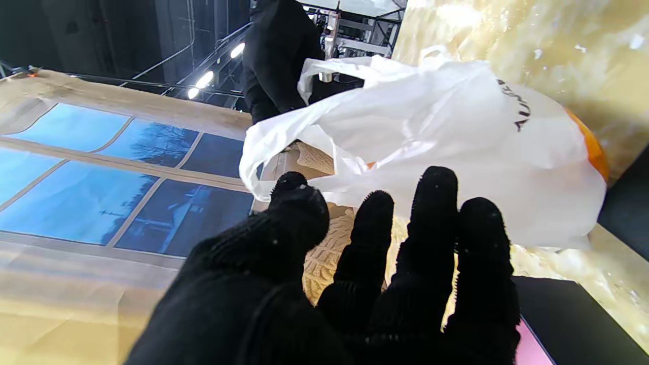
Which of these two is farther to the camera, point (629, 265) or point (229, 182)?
point (229, 182)

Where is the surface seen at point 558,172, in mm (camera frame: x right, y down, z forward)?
(147, -9, 170)

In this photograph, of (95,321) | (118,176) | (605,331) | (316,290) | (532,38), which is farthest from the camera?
(118,176)

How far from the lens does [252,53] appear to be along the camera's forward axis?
23.9cm

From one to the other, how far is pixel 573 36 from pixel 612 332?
9.95 inches

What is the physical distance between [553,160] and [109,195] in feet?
2.68

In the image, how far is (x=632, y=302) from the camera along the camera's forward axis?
0.18m

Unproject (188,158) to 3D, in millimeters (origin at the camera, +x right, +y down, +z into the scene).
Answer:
(-418, -90, 866)

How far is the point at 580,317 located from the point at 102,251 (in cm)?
69.0

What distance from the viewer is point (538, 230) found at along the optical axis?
0.19m

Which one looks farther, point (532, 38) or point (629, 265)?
point (532, 38)

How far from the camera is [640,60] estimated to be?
0.647 ft

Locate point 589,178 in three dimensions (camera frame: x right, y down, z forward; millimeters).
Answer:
(171, -6, 174)

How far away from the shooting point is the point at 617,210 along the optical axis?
18.0 cm

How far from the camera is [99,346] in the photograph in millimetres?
388

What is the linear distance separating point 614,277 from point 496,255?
175mm

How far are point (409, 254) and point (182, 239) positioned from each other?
1.951 feet

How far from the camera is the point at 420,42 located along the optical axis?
0.61 meters

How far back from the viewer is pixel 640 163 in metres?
0.17

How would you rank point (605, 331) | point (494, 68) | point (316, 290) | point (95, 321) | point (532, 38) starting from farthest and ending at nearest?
point (316, 290)
point (95, 321)
point (494, 68)
point (532, 38)
point (605, 331)

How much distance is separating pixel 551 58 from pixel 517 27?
0.08 metres

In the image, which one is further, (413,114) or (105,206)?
(105,206)

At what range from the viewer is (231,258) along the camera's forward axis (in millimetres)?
63
